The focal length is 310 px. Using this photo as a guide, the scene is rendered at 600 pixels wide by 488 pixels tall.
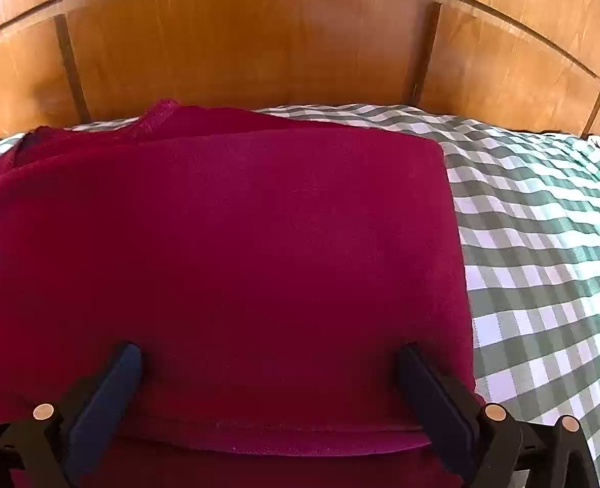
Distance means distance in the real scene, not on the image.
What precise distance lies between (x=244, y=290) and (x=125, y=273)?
1.88 inches

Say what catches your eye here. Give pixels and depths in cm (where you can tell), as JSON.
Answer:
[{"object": "garment", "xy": [195, 252], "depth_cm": 11.1}, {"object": "checked cloth", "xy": [550, 252]}]

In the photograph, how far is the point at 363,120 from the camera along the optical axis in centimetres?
23.9

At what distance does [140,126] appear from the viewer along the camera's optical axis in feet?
0.518

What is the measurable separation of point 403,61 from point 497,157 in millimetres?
149

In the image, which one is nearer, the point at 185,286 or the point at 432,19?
the point at 185,286

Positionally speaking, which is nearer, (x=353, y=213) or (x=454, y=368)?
(x=454, y=368)

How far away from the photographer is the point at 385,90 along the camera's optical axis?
318 mm

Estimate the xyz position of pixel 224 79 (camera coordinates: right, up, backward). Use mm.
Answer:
(-75, 174, -289)

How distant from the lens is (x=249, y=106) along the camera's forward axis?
314 mm

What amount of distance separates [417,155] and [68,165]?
0.581 feet

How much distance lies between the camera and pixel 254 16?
0.242 meters

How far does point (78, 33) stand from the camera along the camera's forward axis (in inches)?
8.19

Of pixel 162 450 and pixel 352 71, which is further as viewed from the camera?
pixel 352 71

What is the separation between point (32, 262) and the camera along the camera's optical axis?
0.339ft

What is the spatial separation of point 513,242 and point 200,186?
18.6cm

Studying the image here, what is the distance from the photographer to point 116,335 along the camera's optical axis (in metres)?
0.095

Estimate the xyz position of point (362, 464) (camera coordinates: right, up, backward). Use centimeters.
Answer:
(2.2, -7.0, -8.0)
